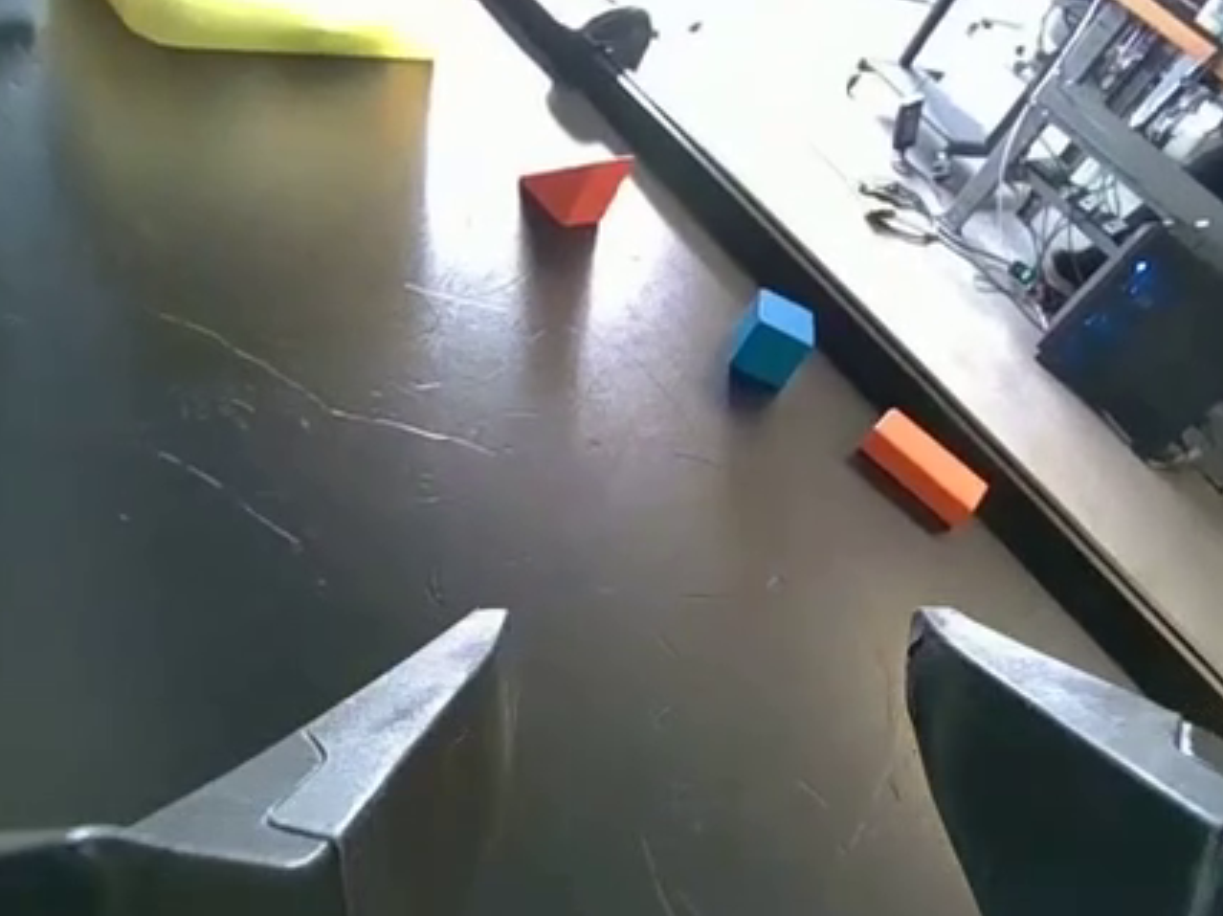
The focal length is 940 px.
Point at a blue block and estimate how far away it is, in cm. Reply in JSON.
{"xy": [773, 343], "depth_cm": 44.2}
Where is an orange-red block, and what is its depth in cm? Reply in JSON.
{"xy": [900, 446], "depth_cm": 44.4}
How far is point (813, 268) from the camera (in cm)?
52.3
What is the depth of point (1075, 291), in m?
3.09
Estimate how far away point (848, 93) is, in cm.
346.9
